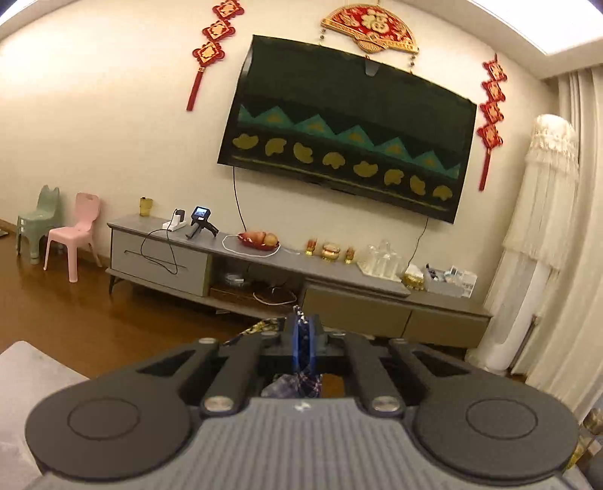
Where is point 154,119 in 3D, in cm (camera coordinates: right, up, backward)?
(-92.0, 83.2, -139.4)

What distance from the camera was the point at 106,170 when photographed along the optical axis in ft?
4.75

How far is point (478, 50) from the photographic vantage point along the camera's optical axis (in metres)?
1.29

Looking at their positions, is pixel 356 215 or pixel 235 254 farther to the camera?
pixel 356 215

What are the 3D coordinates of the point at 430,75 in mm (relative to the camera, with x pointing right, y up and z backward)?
(774, 1120, -1359)

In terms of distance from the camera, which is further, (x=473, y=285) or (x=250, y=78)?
(x=473, y=285)

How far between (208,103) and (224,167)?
1.325 ft

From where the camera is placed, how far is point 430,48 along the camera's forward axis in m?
1.31

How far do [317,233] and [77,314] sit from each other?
1.41 m

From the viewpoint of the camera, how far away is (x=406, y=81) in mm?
1300

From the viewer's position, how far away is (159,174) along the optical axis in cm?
147.6

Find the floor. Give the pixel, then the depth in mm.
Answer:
[94,313], 1156 mm

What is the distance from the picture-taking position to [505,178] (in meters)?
1.50

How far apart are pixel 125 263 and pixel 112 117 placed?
1.01m

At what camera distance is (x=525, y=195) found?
1292 mm

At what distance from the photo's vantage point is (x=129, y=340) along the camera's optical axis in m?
1.09

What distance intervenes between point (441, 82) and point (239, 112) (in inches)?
49.21
